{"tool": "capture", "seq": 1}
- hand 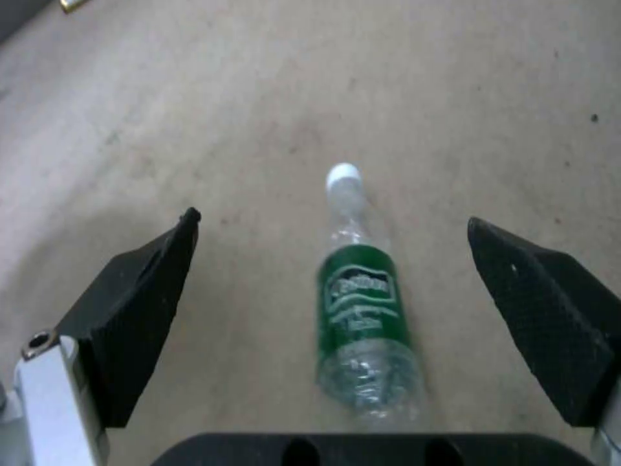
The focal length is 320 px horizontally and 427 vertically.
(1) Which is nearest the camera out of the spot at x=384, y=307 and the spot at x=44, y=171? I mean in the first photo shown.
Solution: The spot at x=384, y=307
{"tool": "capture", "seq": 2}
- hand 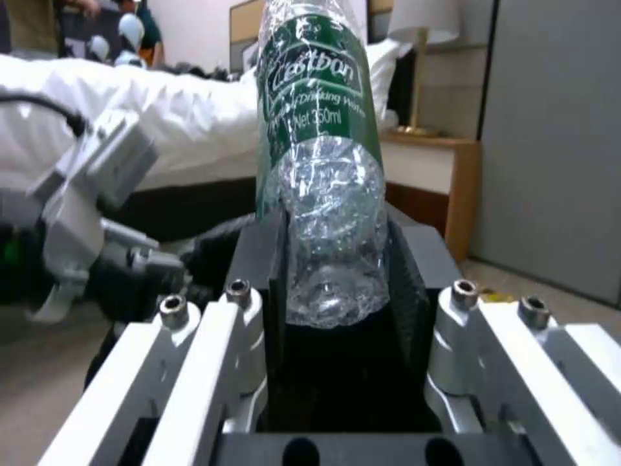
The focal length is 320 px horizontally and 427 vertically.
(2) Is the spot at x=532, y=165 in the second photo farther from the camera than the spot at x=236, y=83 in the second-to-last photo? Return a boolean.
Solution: True
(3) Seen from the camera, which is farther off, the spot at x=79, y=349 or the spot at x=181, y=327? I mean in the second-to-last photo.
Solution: The spot at x=181, y=327
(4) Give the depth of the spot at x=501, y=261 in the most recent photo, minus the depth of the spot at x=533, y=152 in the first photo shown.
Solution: 119.9 centimeters
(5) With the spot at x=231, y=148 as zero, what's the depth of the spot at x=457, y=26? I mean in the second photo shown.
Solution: 36.8 centimeters
